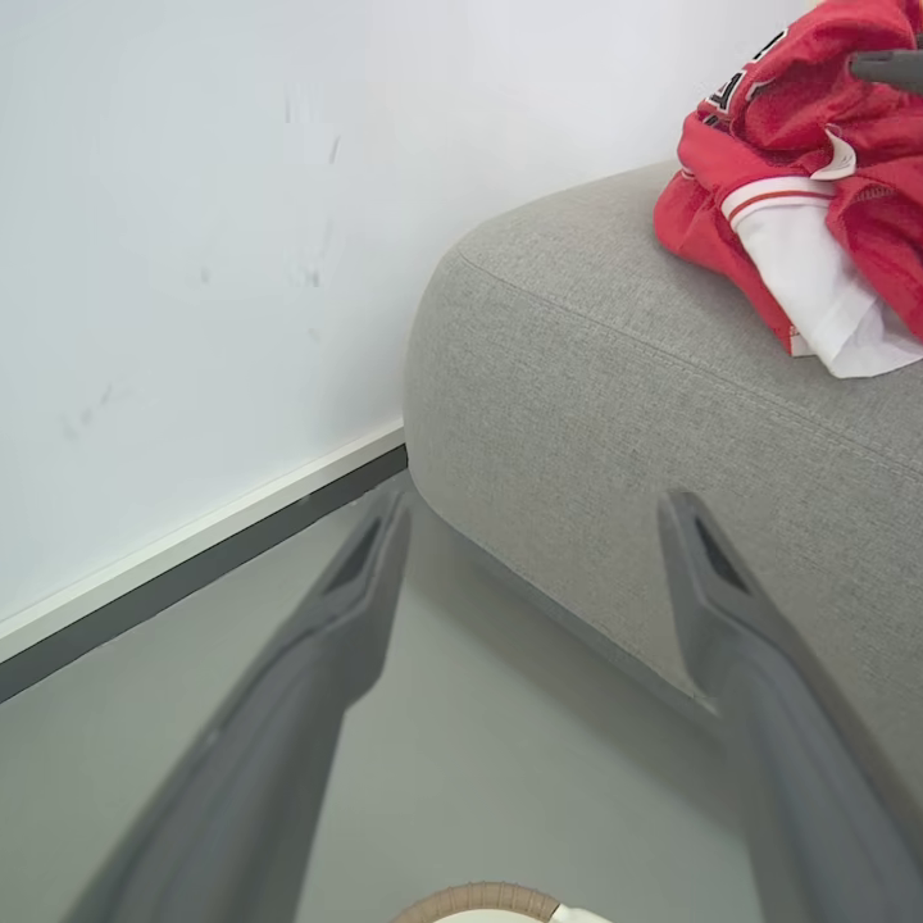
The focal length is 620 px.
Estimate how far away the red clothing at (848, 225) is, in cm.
33.3
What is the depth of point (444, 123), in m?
0.531
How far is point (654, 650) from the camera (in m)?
0.415
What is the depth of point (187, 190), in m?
0.401
